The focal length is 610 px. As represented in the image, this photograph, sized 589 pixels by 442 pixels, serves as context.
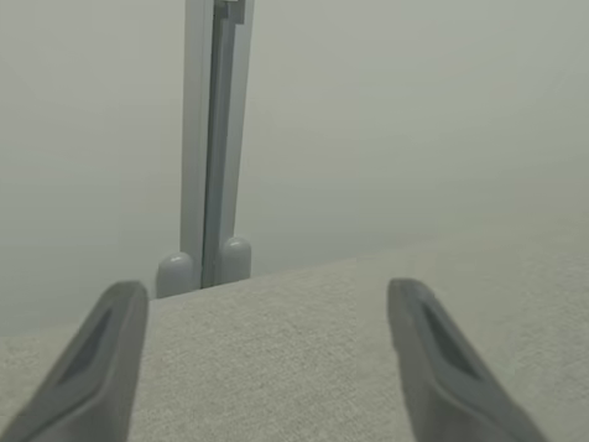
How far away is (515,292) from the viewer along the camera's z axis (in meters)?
0.362

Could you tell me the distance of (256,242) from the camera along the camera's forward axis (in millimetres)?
706

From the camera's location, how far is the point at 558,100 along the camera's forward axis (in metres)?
0.896

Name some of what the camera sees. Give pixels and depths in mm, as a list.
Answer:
- upright post [217, 30]: 581 mm

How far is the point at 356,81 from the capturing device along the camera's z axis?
687mm

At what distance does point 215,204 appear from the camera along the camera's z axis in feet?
2.155

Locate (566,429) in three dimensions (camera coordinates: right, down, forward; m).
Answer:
(0.110, 0.084, 0.242)

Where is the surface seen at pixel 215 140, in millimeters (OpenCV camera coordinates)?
(-80, -81, 623)

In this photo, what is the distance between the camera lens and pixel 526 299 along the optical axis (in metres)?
0.352

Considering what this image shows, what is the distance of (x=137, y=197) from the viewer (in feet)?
1.918

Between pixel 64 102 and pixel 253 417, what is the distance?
374 mm

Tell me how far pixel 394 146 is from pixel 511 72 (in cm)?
20.3

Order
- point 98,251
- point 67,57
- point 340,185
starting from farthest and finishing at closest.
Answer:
point 340,185
point 98,251
point 67,57

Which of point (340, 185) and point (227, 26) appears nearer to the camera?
point (227, 26)

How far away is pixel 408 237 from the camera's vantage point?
2.755 feet

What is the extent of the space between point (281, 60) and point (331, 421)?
1.511ft

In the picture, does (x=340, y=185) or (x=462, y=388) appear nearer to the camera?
(x=462, y=388)

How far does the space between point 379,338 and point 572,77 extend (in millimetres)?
745
